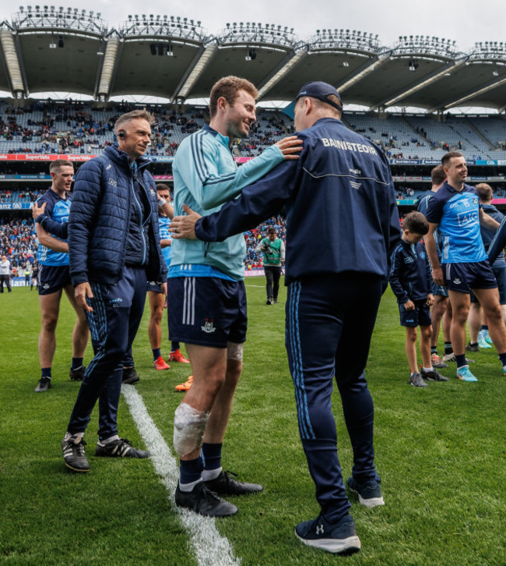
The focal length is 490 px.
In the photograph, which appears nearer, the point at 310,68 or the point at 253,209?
the point at 253,209

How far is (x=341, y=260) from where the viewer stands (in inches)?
78.7

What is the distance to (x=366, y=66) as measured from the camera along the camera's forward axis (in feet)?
126

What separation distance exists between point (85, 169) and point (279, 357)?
3.91 meters

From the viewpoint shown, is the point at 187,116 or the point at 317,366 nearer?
the point at 317,366

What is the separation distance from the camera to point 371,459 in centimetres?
241

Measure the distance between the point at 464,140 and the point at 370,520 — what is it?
53.4 m

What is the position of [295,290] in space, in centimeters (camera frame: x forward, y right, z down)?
(212, 18, 3)

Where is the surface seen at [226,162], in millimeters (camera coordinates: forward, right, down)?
(2441, -130, -600)

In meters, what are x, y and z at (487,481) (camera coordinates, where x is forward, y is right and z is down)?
(2.56, 1.23, 1.04)

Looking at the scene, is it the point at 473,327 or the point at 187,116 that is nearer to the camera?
the point at 473,327

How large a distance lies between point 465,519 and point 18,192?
143 feet

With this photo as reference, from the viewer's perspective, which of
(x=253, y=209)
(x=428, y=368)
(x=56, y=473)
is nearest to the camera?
(x=253, y=209)

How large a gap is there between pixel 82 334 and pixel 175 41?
34.3 m

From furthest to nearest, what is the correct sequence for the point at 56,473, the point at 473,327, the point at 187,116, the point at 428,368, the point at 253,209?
the point at 187,116 → the point at 473,327 → the point at 428,368 → the point at 56,473 → the point at 253,209

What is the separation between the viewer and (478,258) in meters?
4.91

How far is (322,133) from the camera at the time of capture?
2109mm

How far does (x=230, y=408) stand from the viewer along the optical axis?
263 centimetres

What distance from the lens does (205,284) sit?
2.32 meters

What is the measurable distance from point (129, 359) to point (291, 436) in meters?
2.49

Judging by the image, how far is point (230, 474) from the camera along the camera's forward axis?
2.62m

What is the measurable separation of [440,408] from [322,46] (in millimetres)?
36709

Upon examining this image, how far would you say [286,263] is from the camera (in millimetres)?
2102
